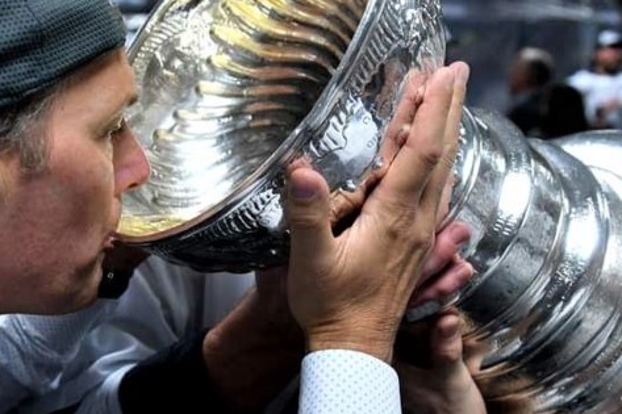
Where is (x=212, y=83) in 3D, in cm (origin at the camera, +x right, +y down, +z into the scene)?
(-8, -10, 102)

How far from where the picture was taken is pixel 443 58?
86cm

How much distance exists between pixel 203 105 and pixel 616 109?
5.70 metres

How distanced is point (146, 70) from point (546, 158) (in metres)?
0.33

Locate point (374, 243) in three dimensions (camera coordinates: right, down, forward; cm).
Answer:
(4, 2, 79)

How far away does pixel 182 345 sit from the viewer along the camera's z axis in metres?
1.07

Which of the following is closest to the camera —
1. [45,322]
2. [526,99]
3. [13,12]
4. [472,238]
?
[13,12]

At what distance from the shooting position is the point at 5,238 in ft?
2.35

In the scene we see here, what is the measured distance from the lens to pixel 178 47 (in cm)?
101

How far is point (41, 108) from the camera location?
2.29 ft

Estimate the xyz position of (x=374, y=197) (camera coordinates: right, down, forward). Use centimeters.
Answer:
(4, -1, 80)

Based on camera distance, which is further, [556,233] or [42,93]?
[556,233]

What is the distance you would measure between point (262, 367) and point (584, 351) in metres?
0.26

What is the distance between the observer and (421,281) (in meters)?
0.86

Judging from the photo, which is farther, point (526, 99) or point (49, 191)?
point (526, 99)

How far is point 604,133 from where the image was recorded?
4.04 ft

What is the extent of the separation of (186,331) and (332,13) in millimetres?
399

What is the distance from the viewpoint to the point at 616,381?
96 cm

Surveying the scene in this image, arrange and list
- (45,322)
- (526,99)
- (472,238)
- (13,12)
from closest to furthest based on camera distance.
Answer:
(13,12)
(472,238)
(45,322)
(526,99)

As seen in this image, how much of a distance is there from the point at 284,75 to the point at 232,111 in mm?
53

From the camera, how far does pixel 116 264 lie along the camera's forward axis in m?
1.05

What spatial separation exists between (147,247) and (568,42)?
6.26 metres

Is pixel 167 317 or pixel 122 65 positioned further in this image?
pixel 167 317
